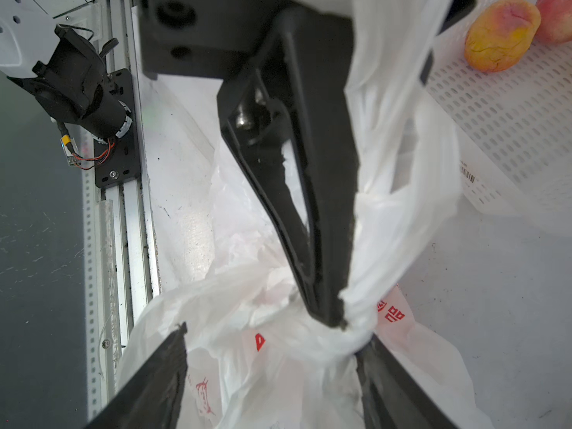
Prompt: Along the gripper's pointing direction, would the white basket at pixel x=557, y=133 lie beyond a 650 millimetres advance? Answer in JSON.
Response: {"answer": false}

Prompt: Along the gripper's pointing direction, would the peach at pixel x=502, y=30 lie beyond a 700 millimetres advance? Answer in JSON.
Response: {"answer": false}

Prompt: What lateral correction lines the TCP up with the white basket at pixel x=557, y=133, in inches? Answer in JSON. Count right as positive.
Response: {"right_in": 14.2}

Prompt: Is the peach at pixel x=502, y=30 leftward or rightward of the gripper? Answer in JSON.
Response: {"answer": "right"}

